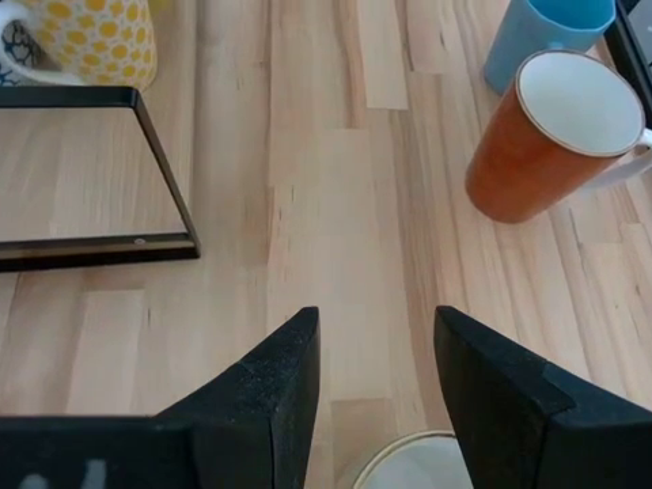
[request] Reading this image like a line of English text, which would you reach first, the reddish-brown mug @ [568, 120] or the yellow-dotted mug @ [91, 33]?
[reply] The yellow-dotted mug.
[request] Which horizontal direction in the camera image points from the reddish-brown mug @ [568, 120] toward the yellow-dotted mug @ [91, 33]: right or left?
[reply] Left.
